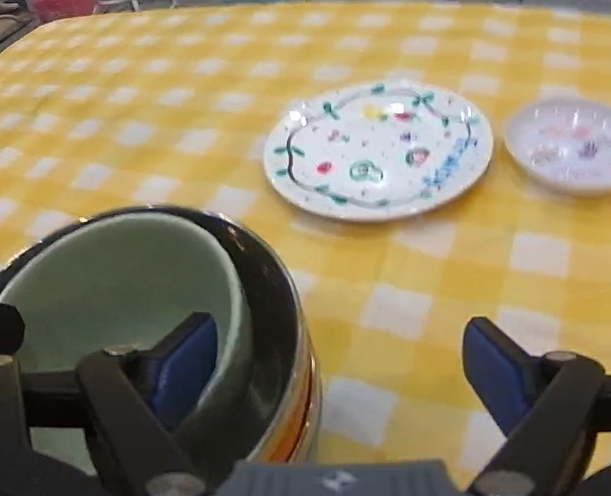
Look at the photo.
large white fruit-pattern plate position in the image	377,150
pixel of the small white patterned dish	575,147
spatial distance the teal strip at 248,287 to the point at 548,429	not in this picture
depth reading for the point at 603,209	29.8 centimetres
